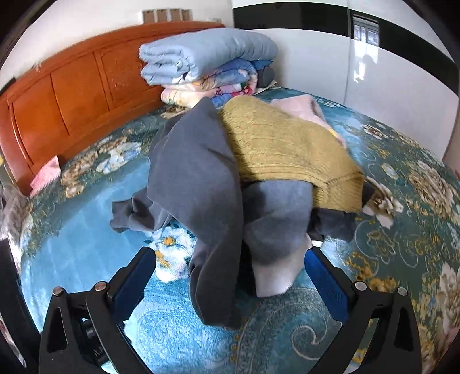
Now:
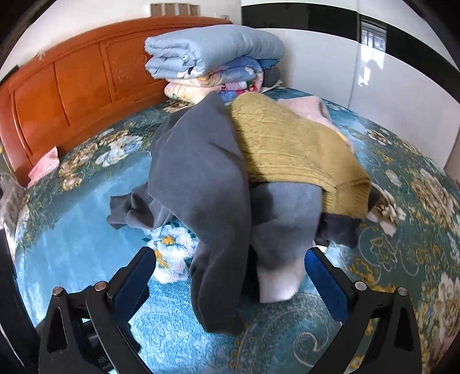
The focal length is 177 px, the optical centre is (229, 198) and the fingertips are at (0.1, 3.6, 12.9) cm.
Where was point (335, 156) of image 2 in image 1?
[326, 152]
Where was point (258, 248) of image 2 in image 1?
[251, 244]
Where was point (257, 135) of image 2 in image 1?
[248, 137]
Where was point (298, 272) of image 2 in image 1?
[294, 265]
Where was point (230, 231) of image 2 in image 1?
[224, 229]
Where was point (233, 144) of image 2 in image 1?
[225, 147]
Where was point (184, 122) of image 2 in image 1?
[179, 127]
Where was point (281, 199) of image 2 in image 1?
[273, 196]
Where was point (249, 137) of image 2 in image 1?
[240, 139]
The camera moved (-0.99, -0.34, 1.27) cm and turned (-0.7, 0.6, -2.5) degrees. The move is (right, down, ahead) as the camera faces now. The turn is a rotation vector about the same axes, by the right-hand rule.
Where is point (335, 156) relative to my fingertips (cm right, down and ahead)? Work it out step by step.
In image 1: (326, 152)
Lens distortion: too large to triangulate
Estimated depth ≈ 24.5 cm
Right of the camera ≈ 17.3 cm
Down from the camera ≈ -6.8 cm
From the fingertips = (right, down, depth) - fingertips = (17.3, -6.8, 24.5) - (0.1, 3.6, 12.9) = (17.2, -10.4, 11.6) cm
Between the fingers? no
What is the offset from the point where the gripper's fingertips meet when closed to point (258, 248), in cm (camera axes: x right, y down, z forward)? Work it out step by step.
In image 1: (251, 244)
Lens distortion: small
With the camera's turn undone = (251, 244) rotated by (0.7, -0.6, 2.5) degrees = (247, 243)
Shift in x = 247 - 258 = -11 px
Pixels from centre = 247 - 229 = 18 px
Depth = (focal length × move right - pixels from centre × move ahead) / shift = (177 × (-0.99) - 18 × 1.27) / (-11) = (-175.23 - 22.86) / (-11) = -198.09 / (-11) = 18.0 cm
Right of the camera ≈ 3.0 cm
Down from the camera ≈ 5.3 cm
From the fingertips = (right, down, depth) - fingertips = (3.0, 5.3, 18.0) - (0.1, 3.6, 12.9) = (2.9, 1.7, 5.1) cm
Between the fingers? no
